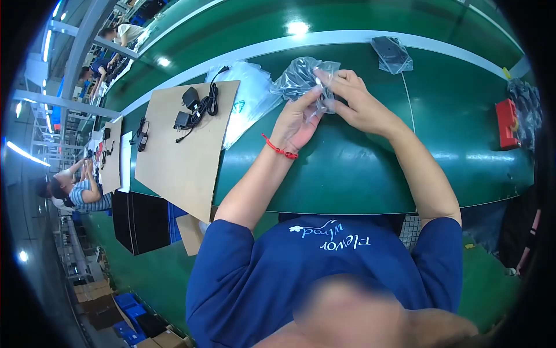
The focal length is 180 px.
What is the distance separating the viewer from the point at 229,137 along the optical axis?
41.9 cm

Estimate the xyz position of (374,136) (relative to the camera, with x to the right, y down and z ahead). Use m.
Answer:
(0.197, -0.066, 0.322)

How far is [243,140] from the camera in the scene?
413mm

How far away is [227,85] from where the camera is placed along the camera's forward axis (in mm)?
427

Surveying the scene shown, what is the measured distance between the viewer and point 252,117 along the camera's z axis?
0.41 m

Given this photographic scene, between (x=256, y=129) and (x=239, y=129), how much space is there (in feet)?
0.14

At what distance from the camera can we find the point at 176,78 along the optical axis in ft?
1.71

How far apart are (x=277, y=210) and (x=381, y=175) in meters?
0.23

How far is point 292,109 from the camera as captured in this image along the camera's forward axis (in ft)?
0.92

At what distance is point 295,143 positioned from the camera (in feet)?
1.00

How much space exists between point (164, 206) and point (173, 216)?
0.423 feet

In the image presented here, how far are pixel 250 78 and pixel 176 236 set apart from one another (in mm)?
1345

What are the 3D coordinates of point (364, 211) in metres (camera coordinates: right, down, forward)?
(0.173, 0.083, 0.315)

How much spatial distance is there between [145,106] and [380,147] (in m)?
0.86

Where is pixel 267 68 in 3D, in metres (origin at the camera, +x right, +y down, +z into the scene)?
(-0.026, -0.256, 0.401)

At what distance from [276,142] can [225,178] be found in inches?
7.67

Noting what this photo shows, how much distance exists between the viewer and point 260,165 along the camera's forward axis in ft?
1.02

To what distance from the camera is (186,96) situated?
1.483ft
